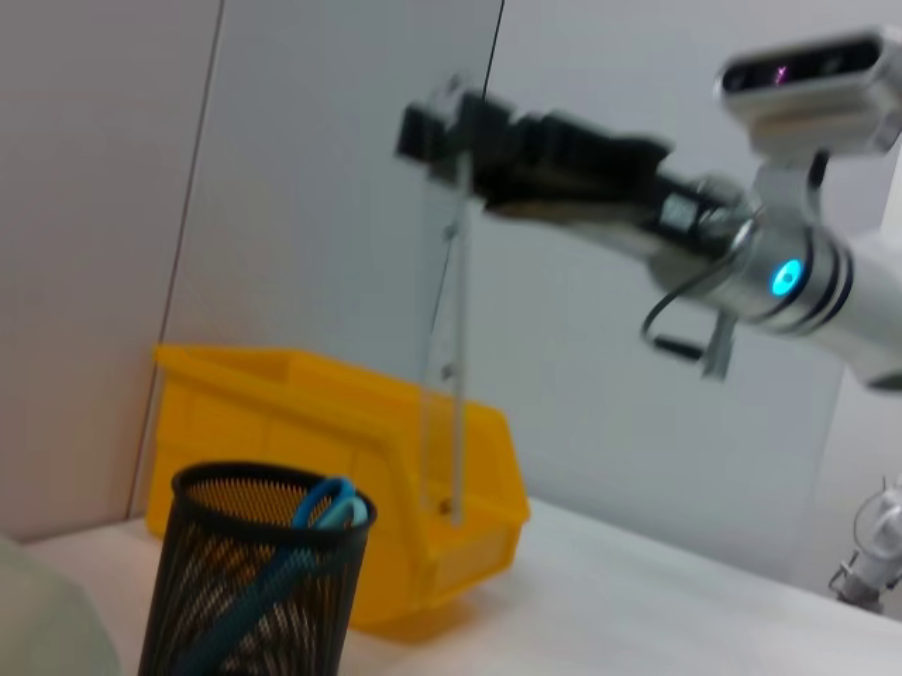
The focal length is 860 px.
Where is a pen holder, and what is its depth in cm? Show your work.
Location: (260, 569)
Edge pixels: (159, 561), (355, 596)
Apparent size = √((355 - 159)² + (596 - 561)²) = 199 px
Actual size ≈ 7.7 cm
Distance = focal length × actual size / apparent size = 860 × 7.7 / 199 = 33.3 cm
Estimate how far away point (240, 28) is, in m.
0.562
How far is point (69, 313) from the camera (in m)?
0.498
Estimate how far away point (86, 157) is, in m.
0.483
